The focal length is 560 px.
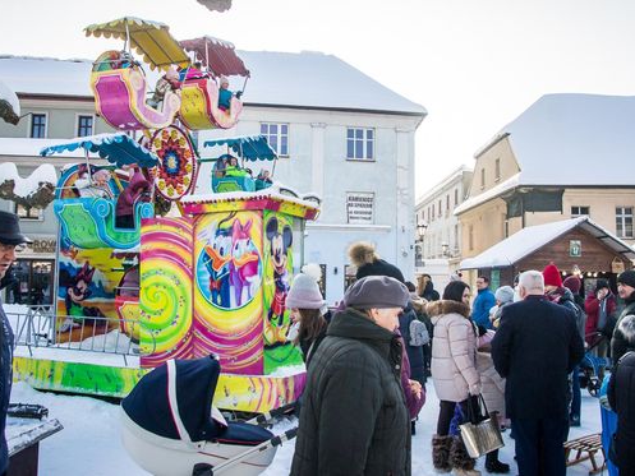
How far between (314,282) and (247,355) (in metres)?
2.82

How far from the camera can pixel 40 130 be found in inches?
1083

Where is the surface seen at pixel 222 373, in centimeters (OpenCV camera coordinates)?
(-120, 173, 720)

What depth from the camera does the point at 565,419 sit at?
459 cm

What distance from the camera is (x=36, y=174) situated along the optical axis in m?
8.01

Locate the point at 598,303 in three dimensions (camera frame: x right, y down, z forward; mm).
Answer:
(4841, 1123, 9527)

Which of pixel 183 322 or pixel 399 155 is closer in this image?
pixel 183 322

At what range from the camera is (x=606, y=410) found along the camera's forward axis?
14.9 ft

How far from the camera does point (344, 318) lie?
269 centimetres

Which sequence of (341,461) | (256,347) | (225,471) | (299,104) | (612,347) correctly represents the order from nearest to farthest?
(341,461)
(225,471)
(612,347)
(256,347)
(299,104)

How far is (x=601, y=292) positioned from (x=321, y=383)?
8.43m

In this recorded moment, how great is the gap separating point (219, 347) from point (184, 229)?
1.63 metres

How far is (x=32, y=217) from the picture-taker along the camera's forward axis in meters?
26.4

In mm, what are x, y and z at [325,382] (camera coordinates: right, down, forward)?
(35, 645, 2510)

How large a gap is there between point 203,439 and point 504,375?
2629 mm

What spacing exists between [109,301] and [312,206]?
177 inches

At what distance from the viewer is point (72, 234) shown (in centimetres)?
849

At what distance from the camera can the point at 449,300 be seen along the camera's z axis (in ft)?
18.9

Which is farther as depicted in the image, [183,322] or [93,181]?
[93,181]

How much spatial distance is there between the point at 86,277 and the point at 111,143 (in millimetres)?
3489

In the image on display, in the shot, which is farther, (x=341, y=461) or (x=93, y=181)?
(x=93, y=181)

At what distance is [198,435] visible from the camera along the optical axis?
3790 mm

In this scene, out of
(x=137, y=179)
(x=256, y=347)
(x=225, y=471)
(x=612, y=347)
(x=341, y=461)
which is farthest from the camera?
(x=137, y=179)
